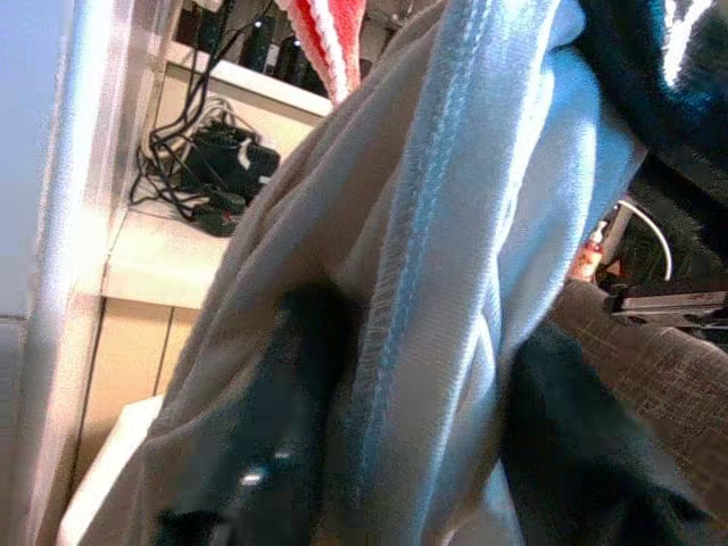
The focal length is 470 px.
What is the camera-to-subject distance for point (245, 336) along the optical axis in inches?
3.75

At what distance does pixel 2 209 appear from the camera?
0.553 feet

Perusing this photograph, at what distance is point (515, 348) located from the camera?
7.2cm

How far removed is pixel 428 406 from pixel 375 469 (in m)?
0.01

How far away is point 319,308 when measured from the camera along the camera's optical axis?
0.09 m

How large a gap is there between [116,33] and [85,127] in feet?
0.14

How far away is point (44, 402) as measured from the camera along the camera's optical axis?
20.8 centimetres

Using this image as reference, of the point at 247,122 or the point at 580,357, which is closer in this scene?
the point at 580,357

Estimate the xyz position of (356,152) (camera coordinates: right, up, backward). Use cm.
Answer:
(-0.2, 2.1, -8.0)

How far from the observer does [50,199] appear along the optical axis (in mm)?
174

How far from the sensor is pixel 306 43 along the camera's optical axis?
312 mm

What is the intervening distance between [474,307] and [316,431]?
0.090ft

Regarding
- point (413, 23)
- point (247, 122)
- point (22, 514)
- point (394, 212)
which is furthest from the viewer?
point (247, 122)

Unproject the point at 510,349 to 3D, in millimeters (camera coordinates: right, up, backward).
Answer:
(22, -12, -71)

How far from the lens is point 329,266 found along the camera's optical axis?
3.49 inches

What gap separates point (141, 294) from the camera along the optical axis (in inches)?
17.01

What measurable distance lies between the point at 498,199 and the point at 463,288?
0.01m

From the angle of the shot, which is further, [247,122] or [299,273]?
[247,122]

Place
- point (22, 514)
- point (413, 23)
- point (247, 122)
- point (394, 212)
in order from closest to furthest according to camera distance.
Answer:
point (394, 212)
point (413, 23)
point (22, 514)
point (247, 122)

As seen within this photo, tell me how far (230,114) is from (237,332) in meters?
0.76

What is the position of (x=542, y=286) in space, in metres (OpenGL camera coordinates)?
(0.026, -0.002, -0.071)

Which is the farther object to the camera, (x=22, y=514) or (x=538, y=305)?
(x=22, y=514)
